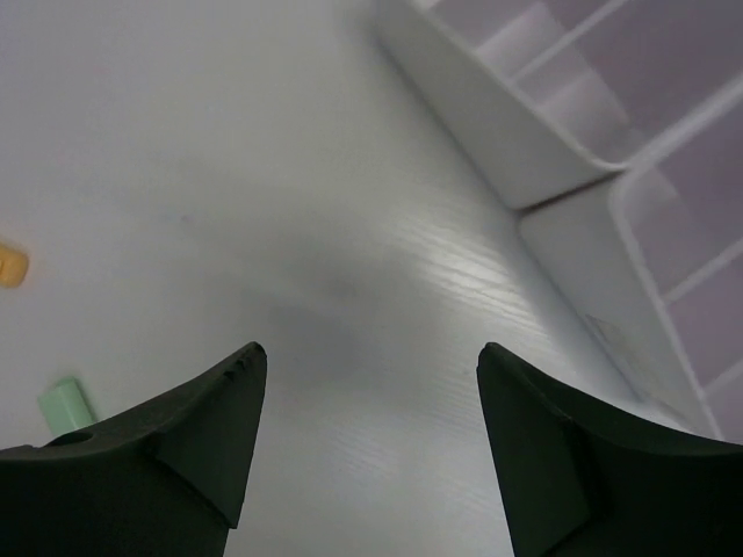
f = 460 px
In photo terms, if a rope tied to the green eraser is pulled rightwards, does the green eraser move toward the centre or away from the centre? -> Toward the centre.
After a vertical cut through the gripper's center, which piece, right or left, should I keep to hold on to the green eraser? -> Left.
